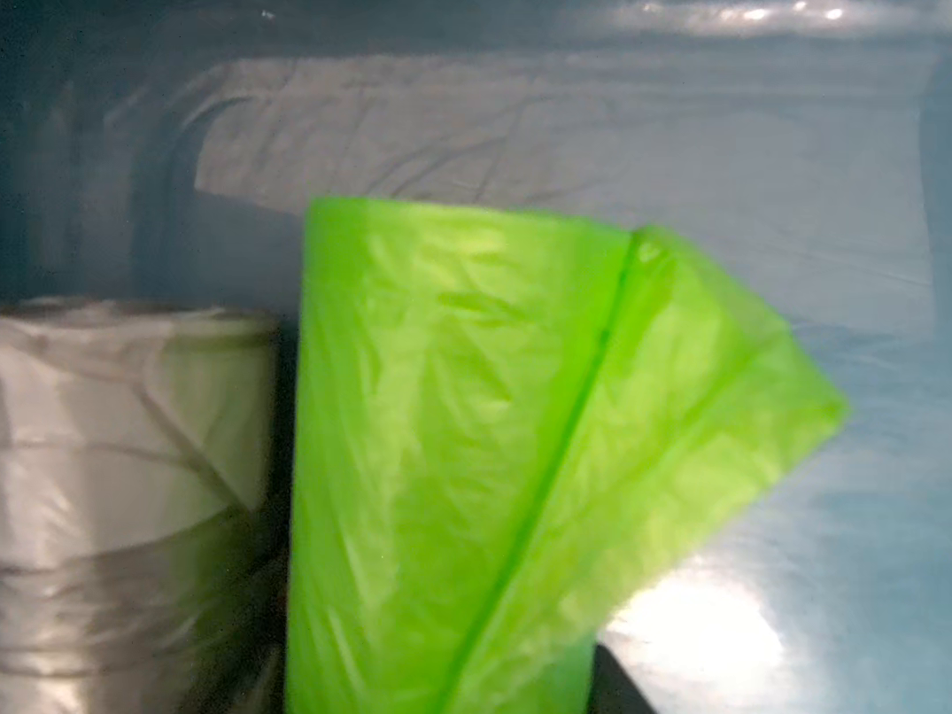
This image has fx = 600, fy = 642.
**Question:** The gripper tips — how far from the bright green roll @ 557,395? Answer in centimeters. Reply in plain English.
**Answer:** My estimate: 5.6cm.

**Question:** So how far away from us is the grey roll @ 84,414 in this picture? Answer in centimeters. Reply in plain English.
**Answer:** I'd estimate 7.0cm.

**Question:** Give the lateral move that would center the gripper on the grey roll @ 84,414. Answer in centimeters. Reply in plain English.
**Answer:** Something like 4.0cm left.

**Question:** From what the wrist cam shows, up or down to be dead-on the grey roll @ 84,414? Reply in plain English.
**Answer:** Move up in the image.

